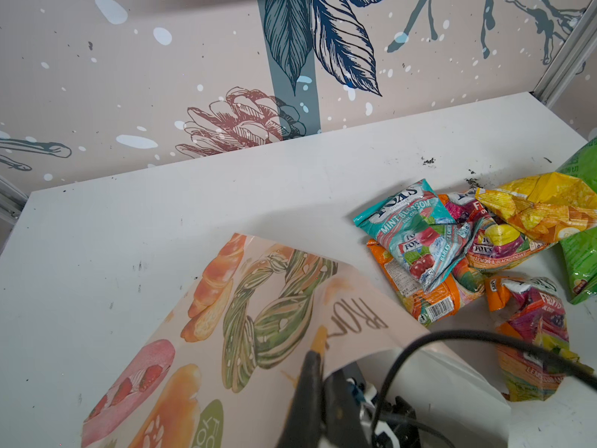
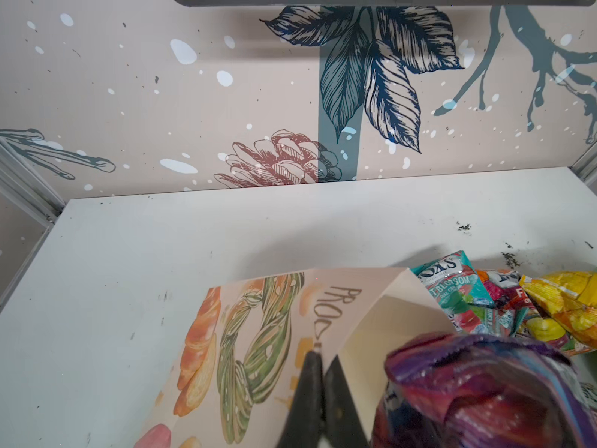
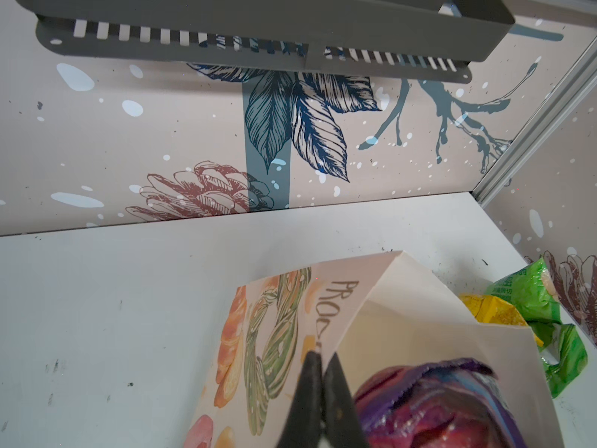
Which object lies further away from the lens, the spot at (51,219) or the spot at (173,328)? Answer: the spot at (51,219)
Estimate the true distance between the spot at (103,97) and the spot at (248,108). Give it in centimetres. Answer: 18.9 cm
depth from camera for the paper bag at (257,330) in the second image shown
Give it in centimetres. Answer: 13.6 cm
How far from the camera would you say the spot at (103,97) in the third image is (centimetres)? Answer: 36.1 cm
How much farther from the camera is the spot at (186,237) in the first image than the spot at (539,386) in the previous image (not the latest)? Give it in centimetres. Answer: 36.3 cm
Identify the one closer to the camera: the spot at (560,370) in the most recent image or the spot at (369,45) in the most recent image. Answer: the spot at (369,45) in the most recent image
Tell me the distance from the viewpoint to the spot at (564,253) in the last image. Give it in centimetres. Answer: 52.3 cm
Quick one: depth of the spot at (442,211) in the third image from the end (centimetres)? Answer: 35.9 cm
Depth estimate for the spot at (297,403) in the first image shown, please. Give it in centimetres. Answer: 7.1 cm
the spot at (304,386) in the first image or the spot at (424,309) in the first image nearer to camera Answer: the spot at (304,386) in the first image
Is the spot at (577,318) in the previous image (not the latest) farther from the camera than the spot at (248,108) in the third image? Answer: no
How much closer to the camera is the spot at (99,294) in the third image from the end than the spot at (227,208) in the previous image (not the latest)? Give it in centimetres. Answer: 11.0 cm
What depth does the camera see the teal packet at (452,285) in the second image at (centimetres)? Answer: 34.5 cm
